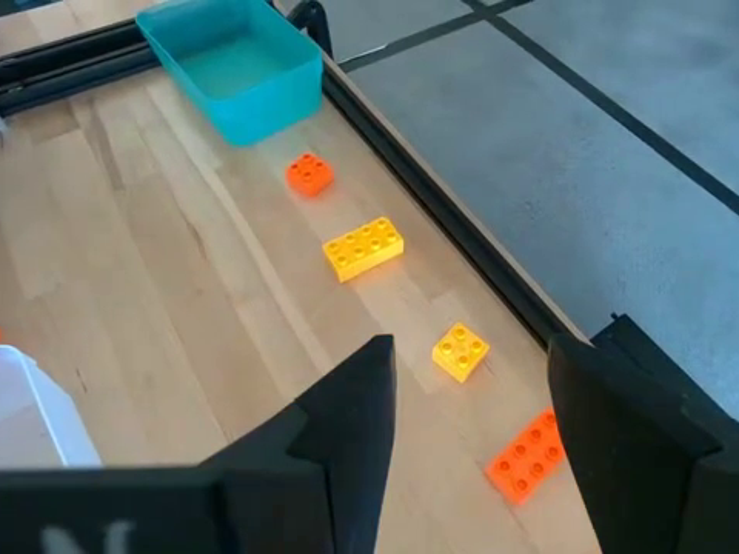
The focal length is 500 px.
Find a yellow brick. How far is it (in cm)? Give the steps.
Position in the image: (373, 243)
Edge pixels: (332, 264), (396, 231)
Size in pixels = sqrt((396 - 332)^2 + (264 - 231)^2) = 72 px
Actual size ≈ 6.4 cm
Distance = focal length * actual size / size in pixels = 500 * 6.4 / 72 = 44.4 cm
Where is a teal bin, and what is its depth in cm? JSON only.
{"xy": [242, 62], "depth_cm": 59.0}
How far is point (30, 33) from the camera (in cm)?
60.1
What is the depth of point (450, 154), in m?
1.622
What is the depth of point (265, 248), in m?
0.459
